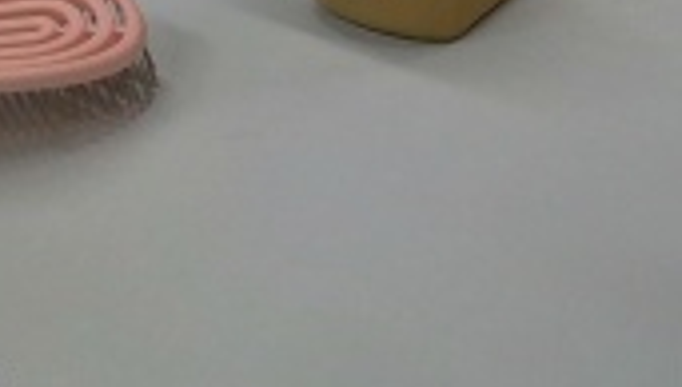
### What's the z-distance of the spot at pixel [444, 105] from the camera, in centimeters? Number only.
27.8

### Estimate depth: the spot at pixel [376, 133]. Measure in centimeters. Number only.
27.2

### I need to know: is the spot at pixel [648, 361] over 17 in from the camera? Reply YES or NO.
NO.

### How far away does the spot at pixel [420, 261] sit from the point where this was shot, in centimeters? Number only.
22.7

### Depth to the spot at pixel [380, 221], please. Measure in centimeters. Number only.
24.1

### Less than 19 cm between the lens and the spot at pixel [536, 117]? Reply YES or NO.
NO.

